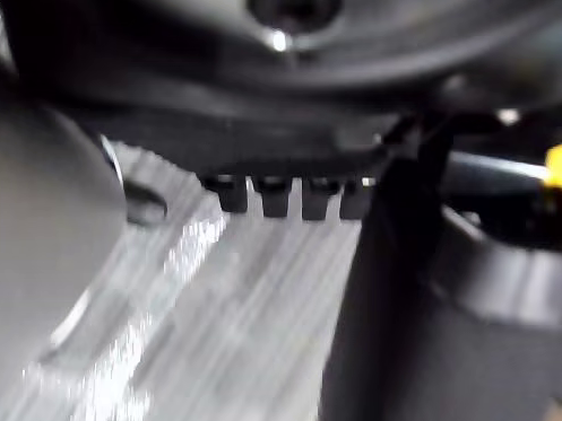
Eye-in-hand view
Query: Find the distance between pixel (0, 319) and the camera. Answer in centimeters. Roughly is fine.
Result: 7 centimeters
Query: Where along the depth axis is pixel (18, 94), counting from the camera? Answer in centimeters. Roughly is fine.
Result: 8 centimeters
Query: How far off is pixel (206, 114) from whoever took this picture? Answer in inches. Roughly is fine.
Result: 2 inches
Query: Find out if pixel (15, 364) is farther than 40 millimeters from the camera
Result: Yep
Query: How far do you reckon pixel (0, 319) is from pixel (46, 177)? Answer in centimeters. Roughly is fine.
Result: 3 centimeters
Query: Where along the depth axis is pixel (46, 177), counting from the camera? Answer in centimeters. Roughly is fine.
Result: 8 centimeters
